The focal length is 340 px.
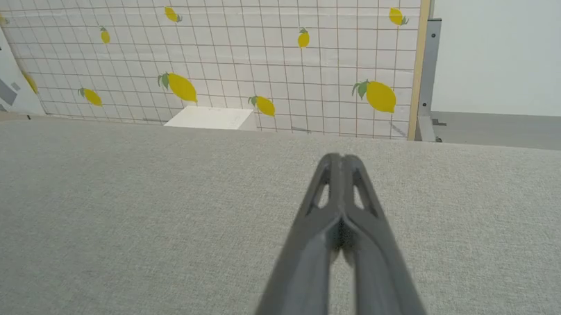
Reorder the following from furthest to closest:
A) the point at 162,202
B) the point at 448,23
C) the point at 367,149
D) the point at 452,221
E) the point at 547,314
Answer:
the point at 448,23
the point at 367,149
the point at 162,202
the point at 452,221
the point at 547,314

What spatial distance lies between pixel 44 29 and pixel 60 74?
0.144m

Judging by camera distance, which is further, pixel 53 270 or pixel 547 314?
pixel 53 270

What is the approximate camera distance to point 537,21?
0.796 m

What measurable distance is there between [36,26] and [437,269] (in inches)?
49.76

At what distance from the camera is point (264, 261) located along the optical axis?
0.904 feet

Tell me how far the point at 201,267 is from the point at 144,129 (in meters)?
0.293

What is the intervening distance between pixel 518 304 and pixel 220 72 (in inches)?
35.26

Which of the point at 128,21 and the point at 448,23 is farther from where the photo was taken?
the point at 128,21

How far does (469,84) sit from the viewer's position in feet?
3.095

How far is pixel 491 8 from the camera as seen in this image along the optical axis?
81.4 cm

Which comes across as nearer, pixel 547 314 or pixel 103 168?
pixel 547 314

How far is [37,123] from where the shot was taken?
1.888 feet

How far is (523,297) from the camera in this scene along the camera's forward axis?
21.8 centimetres

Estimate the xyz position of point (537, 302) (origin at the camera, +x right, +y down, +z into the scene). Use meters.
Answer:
(0.172, 0.098, 0.214)

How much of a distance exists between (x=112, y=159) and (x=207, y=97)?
2.066 feet

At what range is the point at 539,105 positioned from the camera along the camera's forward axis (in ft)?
2.989

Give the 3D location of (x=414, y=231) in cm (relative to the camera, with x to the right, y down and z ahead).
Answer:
(11.2, 6.2, 28.0)

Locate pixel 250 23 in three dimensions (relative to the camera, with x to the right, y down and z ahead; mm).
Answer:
(-76, -343, 869)

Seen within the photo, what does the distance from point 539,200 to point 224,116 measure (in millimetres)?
823

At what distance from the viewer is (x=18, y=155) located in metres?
0.475

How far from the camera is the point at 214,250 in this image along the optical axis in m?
0.291

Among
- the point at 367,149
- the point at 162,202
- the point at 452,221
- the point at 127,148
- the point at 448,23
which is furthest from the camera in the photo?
the point at 448,23
